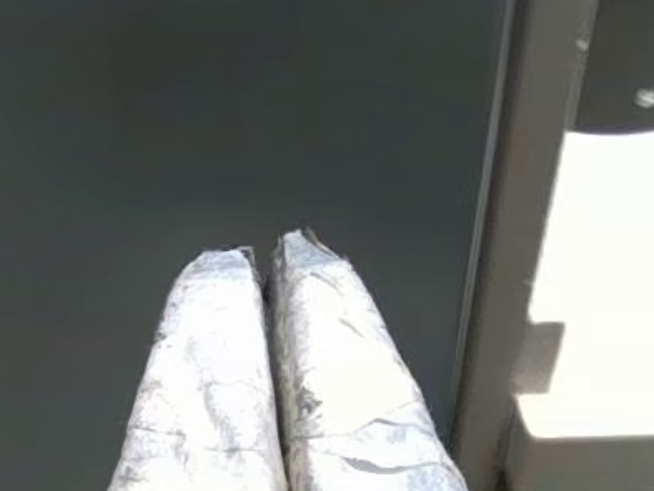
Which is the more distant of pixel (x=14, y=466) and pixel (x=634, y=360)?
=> pixel (x=634, y=360)
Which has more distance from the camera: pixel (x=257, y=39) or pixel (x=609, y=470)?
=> pixel (x=609, y=470)
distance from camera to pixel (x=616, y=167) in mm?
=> 556 millimetres
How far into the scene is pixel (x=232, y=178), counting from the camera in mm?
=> 241 millimetres
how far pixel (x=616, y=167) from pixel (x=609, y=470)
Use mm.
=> 176 millimetres
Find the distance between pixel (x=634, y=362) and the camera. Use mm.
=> 455 millimetres
